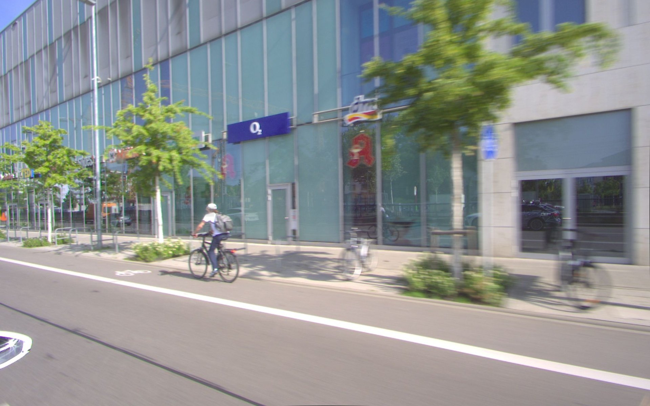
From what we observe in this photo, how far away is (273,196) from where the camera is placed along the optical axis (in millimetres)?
13849

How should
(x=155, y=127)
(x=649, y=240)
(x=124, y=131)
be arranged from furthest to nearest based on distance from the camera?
(x=124, y=131) > (x=155, y=127) > (x=649, y=240)

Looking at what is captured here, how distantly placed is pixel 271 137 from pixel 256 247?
4430 mm

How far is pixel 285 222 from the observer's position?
534 inches

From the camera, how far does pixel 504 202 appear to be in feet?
30.0

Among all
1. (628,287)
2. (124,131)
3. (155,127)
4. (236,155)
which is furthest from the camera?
(236,155)

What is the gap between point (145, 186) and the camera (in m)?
12.4

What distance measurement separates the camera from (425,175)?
10.6m

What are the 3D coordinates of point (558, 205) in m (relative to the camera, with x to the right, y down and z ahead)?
(6.01, -0.08, 8.58)

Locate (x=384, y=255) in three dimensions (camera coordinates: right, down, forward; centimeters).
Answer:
(182, 138, 1032)

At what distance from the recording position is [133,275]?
8.50m

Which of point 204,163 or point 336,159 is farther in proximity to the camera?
point 336,159

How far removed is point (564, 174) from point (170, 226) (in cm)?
1713

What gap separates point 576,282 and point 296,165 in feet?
31.9

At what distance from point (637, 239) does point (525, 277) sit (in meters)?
3.14

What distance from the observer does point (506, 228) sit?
913cm

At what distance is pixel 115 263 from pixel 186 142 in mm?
4595

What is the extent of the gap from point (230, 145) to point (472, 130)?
11068 millimetres

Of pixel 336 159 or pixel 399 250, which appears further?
pixel 336 159

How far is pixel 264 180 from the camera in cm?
1412

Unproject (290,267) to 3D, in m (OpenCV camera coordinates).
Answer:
(-0.94, 1.53, 9.03)

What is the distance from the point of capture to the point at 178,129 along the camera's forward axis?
426 inches

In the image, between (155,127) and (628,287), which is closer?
(628,287)
